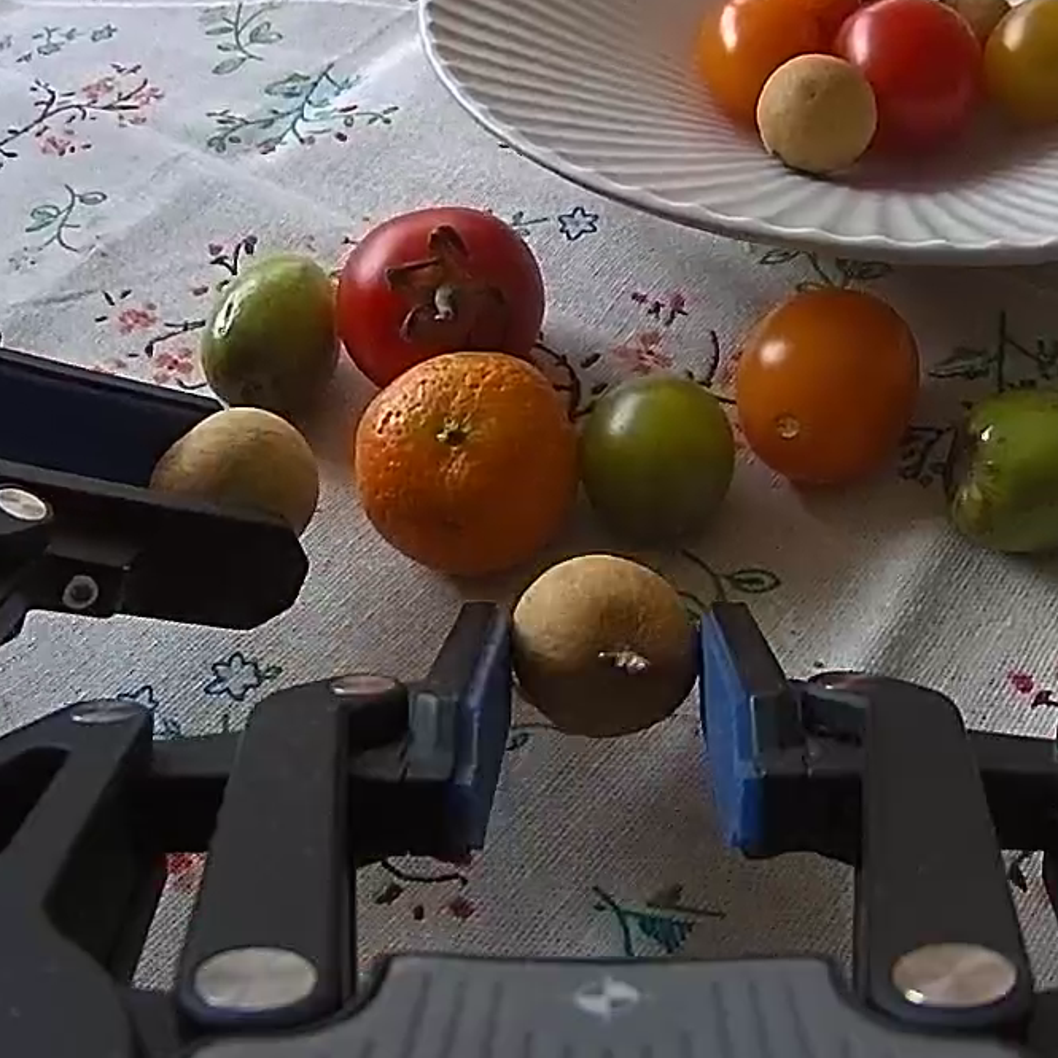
Which side of the orange tomato @ <828, 377> is the red tomato @ <430, 285> not on, right or left?
[A] left [B] right
Answer:
B
Which image half, left or right, should the arm drop a lid in so it shares a side with the orange tomato @ <828, 377>?
[A] right [B] left
Answer:
A
